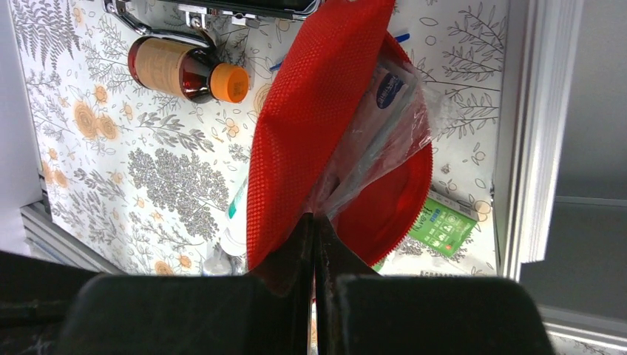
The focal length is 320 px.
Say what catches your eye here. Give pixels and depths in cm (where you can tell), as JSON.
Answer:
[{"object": "pouch", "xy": [318, 111], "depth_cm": 9.8}, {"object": "orange cap", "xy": [230, 83], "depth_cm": 24.3}, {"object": "clear plastic packet", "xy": [392, 126]}]

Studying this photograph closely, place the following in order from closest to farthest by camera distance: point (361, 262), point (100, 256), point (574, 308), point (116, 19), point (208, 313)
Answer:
point (208, 313), point (361, 262), point (574, 308), point (116, 19), point (100, 256)

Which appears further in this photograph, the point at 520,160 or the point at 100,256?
the point at 100,256

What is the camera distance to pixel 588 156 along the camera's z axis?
0.187 metres

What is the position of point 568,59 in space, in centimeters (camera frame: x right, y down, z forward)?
(7.3, -3.5, 9.2)

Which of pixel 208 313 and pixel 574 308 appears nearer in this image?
pixel 208 313

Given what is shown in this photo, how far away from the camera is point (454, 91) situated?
0.681 ft

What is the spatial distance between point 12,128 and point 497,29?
0.671 m

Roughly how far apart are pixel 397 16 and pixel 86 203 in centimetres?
48.8

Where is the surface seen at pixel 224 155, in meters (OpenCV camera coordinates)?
(-0.090, -0.025, 0.314)

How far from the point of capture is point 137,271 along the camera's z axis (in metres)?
0.468

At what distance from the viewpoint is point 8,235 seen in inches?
22.65

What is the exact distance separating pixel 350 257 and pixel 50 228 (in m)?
0.664

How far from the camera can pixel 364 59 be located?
100mm

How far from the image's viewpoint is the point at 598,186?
0.621 feet

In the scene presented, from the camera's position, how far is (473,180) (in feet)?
0.727

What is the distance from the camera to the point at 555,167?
0.104 m

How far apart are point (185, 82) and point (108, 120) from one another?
0.193m
